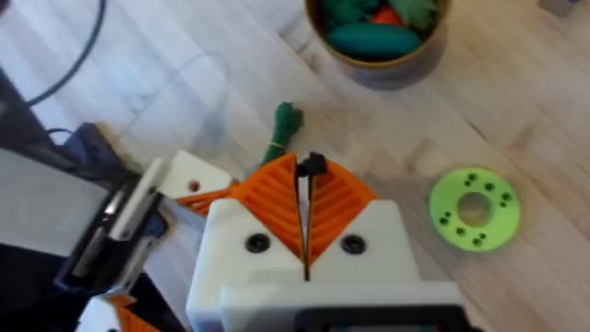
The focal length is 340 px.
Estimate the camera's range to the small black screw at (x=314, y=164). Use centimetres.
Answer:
18.2 centimetres.
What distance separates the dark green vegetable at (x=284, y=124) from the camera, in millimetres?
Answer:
425 millimetres.
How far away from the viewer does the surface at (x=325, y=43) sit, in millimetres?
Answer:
352 millimetres.
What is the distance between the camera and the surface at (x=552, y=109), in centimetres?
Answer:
39.1 centimetres.
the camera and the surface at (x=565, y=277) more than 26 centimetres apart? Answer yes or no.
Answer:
Yes.
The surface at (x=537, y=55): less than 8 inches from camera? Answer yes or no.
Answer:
No.
